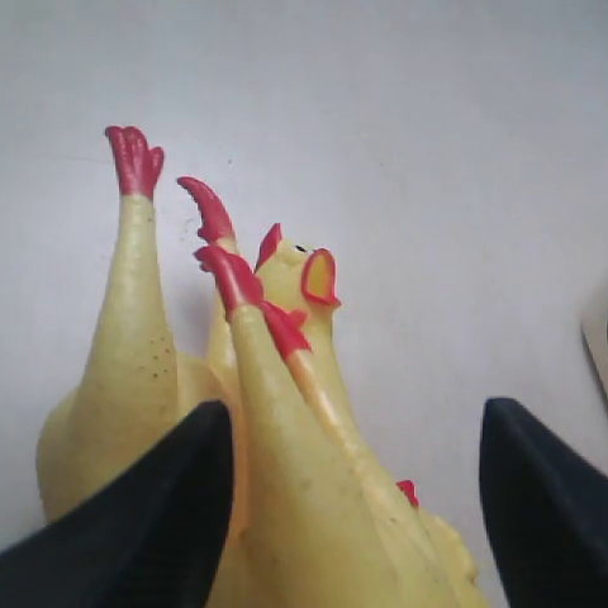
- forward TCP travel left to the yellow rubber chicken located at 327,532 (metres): 0.025
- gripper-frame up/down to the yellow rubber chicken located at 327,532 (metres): down: 0.044
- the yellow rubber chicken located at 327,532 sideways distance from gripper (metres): left: 0.007
